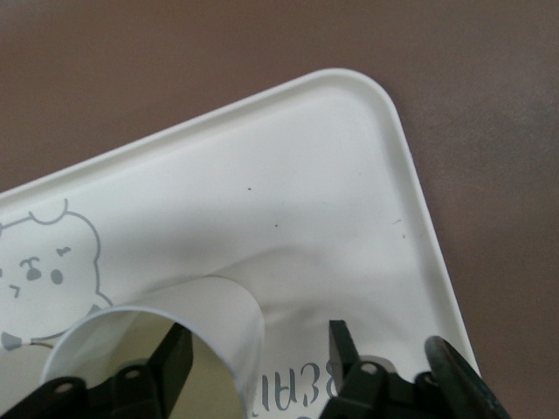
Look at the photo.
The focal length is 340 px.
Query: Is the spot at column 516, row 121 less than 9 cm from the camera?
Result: No
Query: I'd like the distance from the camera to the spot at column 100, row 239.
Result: 20.6 cm
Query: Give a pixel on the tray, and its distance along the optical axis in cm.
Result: column 288, row 175, 18.7 cm
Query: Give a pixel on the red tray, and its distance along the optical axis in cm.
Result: The camera can't see the red tray from here.
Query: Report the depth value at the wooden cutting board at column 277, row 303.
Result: No wooden cutting board in view, so I can't say.
